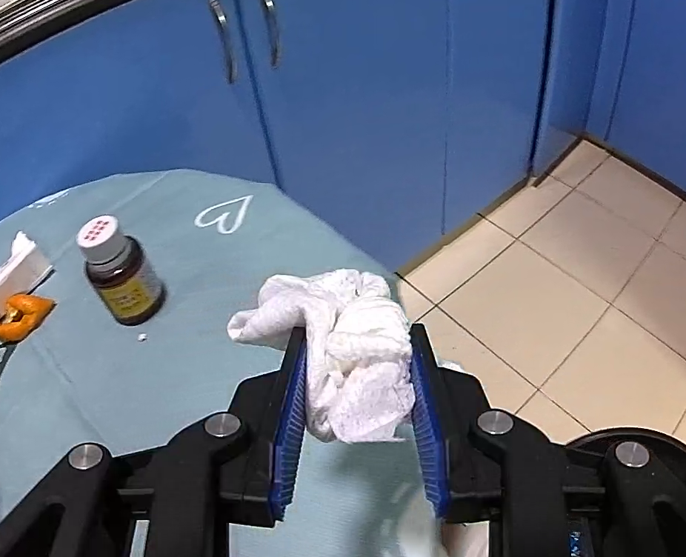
[INFO] estimated depth of the blue cabinets at <395, 54>: 64.7 cm
[INFO] estimated depth of the crumpled tissue at <351, 350>: 11.7 cm
[INFO] estimated depth of pixel <24, 359>: 27.9 cm
[INFO] estimated depth of pixel <647, 270>: 97.8 cm
[INFO] estimated depth of pixel <188, 232>: 35.1 cm
[INFO] estimated depth of pixel <521, 256>: 106.5 cm
[INFO] camera-nearest of pixel <287, 115> and pixel <608, 301>: pixel <287, 115>
[INFO] measured distance pixel <517, 285> to pixel <608, 301>: 23.2 cm
